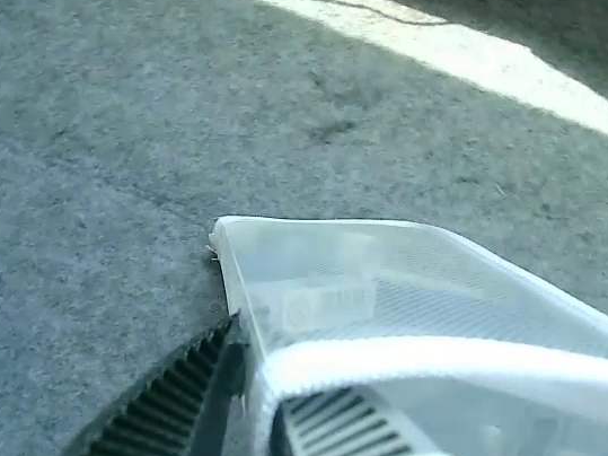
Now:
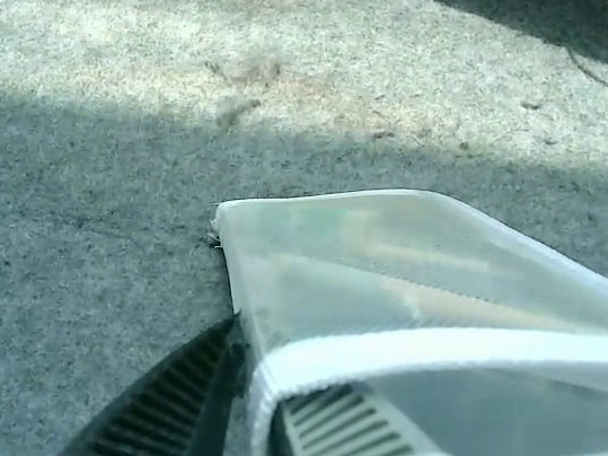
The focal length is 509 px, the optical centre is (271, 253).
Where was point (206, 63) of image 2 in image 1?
[311, 75]
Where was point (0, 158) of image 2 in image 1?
[97, 123]
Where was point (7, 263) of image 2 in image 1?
[83, 224]
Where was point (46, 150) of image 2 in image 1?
[142, 125]
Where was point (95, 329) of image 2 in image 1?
[153, 305]
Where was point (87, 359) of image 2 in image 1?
[140, 333]
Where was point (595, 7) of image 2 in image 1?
out of view
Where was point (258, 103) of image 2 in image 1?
[354, 123]
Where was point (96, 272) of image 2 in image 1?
[165, 252]
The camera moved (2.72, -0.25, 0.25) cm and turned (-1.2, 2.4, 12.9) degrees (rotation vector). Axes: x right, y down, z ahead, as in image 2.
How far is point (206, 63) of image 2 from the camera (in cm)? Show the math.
In image 1: (311, 75)
Lens distortion: small
Without the rotation = (311, 75) rotated by (1.2, -2.4, -12.9) degrees = (248, 61)
Parallax in x = 248 - 206 = 42 px
Pixels from centre = 248 - 271 = -23 px
Depth = (focal length × move right - pixels from centre × move ahead) / parallax = (509 × 2.72 - (-23) × 0.25) / 42 = (1384.48 - (-5.75)) / 42 = 1390.23 / 42 = 33.1 cm
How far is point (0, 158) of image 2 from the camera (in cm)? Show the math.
In image 1: (97, 123)
Lens distortion: small
Without the rotation = (97, 123) rotated by (1.2, -2.4, -12.9) degrees = (46, 155)
Parallax in x = 46 - 0 = 46 px
Pixels from centre = 46 - 271 = -225 px
Depth = (focal length × move right - pixels from centre × move ahead) / parallax = (509 × 2.72 - (-225) × 0.25) / 46 = (1384.48 - (-56.25)) / 46 = 1440.73 / 46 = 31.3 cm
